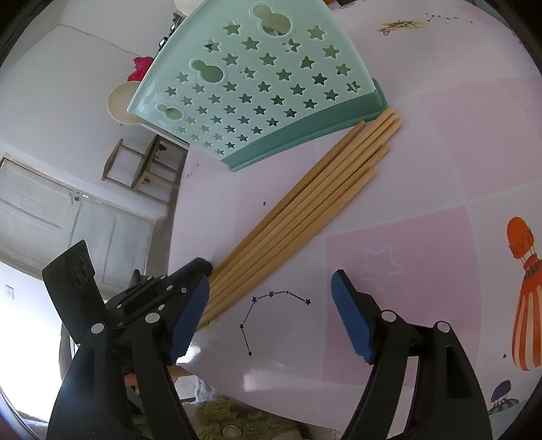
**Question:** depth of the spot at pixel (222, 86)
**Answer:** about 136 millimeters

**Question:** What's the depth to the spot at pixel (440, 211)?
**Answer:** about 86 millimeters

**Question:** Which one's nearer, the spot at pixel (236, 373) or the spot at pixel (407, 202)?
**Answer:** the spot at pixel (407, 202)

